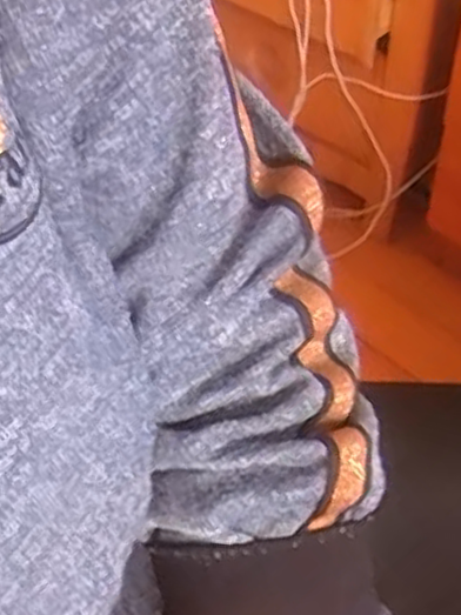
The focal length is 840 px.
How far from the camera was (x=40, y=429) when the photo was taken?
216mm

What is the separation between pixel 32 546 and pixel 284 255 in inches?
4.61

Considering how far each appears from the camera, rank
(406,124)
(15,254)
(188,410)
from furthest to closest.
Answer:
(406,124) > (188,410) > (15,254)

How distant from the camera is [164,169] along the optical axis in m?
0.241

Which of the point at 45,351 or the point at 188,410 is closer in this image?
the point at 45,351

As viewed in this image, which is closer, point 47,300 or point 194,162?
point 47,300

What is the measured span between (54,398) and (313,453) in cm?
10.1

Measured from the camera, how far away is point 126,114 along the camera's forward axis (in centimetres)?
21.0

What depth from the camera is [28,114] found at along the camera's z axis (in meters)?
0.197

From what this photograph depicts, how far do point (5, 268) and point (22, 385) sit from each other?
32 millimetres

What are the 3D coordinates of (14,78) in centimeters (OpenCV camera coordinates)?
(-5.1, -5.4, 19.2)

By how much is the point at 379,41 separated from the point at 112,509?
0.853m

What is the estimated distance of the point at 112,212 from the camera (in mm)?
229

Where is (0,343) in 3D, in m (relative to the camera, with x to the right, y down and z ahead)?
(-0.055, 0.009, 0.200)

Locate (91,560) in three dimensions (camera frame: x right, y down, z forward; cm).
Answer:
(-4.0, 7.2, 24.7)

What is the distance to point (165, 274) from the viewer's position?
0.246m

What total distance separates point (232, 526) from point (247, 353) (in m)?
0.058

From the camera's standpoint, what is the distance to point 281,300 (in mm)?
287

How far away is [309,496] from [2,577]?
106 millimetres

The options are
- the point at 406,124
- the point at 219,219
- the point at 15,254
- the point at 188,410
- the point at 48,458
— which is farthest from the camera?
the point at 406,124

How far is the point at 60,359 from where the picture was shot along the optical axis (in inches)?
8.47

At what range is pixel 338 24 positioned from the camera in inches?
38.52

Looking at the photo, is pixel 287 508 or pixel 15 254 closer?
pixel 15 254
